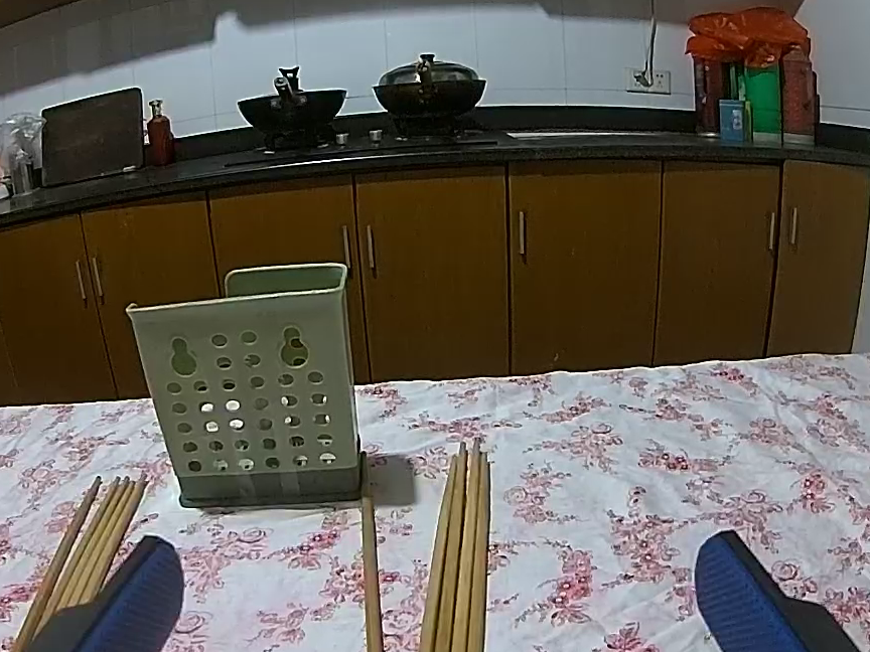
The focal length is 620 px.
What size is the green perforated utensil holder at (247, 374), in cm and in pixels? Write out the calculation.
Actual size ≈ 15.8 cm
Edges: (235, 270), (253, 505)
Size in the image = √((253 - 235)² + (505 - 270)²) = 236 px
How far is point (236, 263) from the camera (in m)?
1.536
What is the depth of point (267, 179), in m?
1.460
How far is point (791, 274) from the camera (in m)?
1.634
